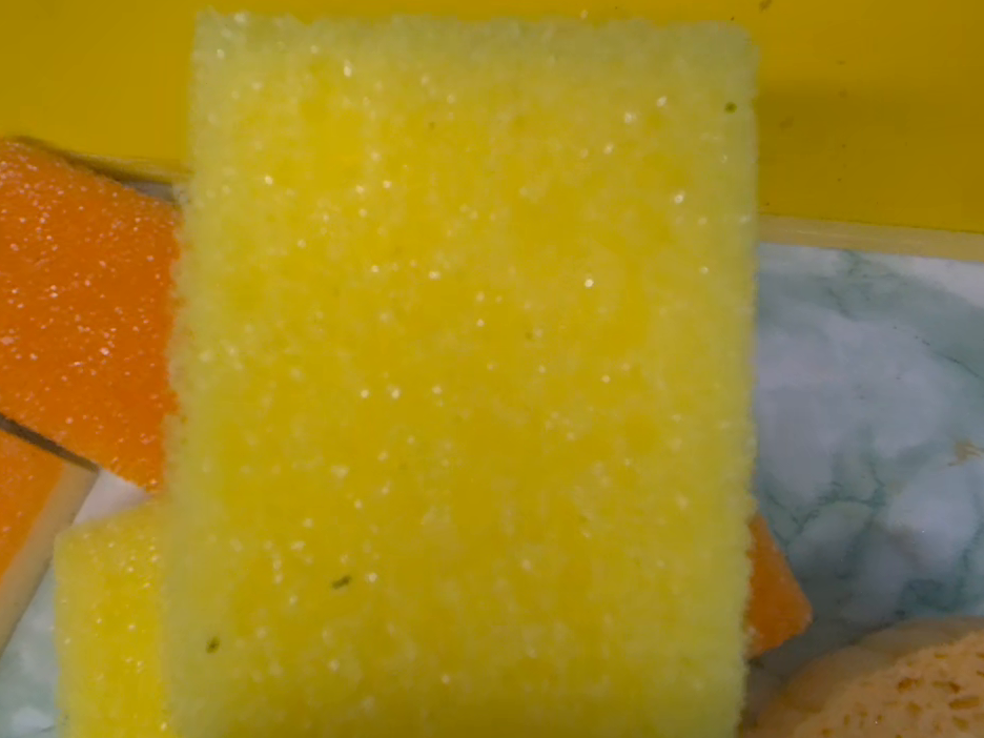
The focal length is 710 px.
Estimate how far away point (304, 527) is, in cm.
8.4
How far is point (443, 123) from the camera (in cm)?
8.7
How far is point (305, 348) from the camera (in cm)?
8.6
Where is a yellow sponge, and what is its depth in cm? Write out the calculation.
Pixel: (464, 449)
Endpoints: (172, 512), (748, 524)
Size in the image = sqrt((748 - 172)**2 + (524 - 512)**2) = 576 px
Actual size ~ 6.9 cm
Depth = focal length * actual size / size in the image = 710 * 6.9 / 576 = 8.5 cm
